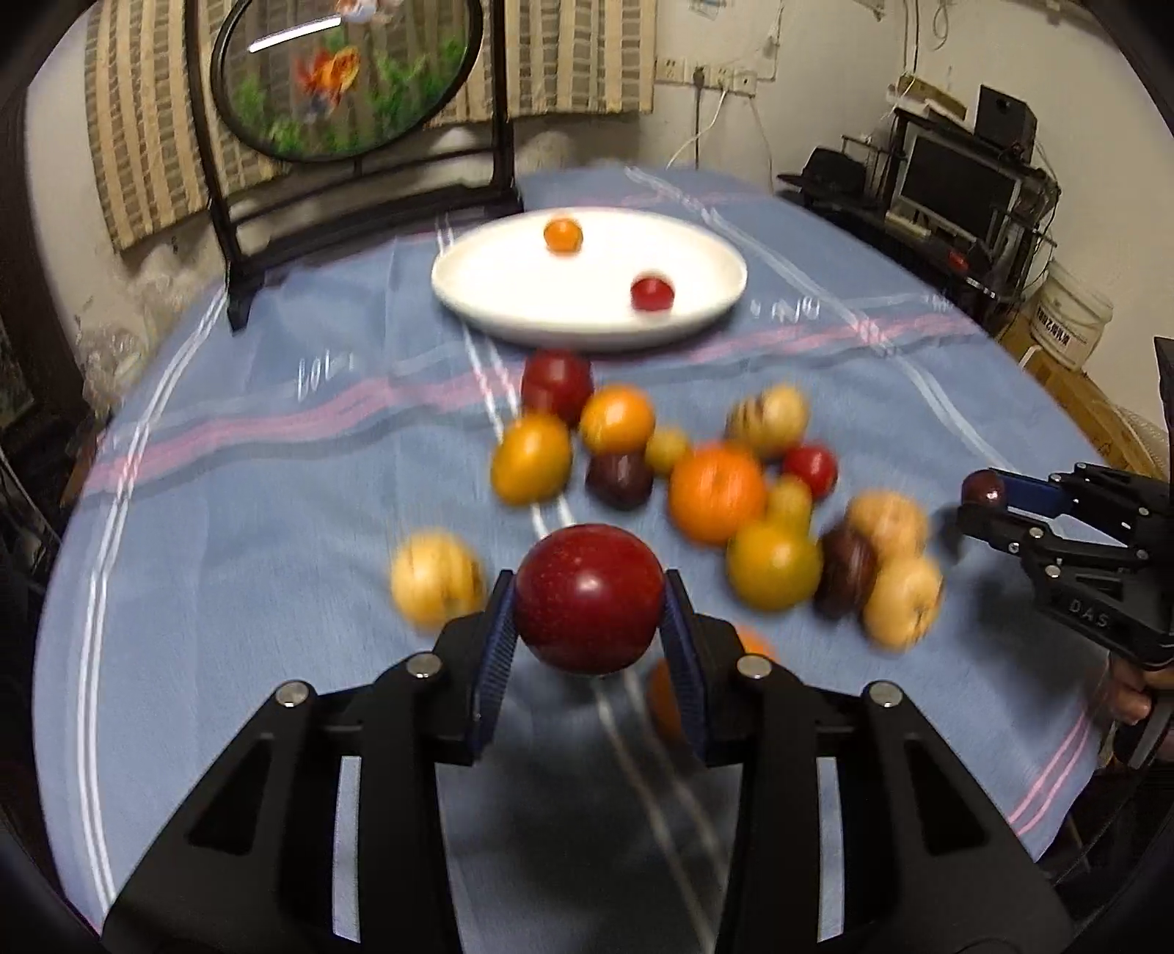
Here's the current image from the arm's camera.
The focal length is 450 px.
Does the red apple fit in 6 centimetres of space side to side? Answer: yes
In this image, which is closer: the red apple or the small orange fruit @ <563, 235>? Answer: the red apple
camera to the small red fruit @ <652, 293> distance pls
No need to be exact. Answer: around 30 centimetres
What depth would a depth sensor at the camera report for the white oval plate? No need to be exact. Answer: around 35 centimetres
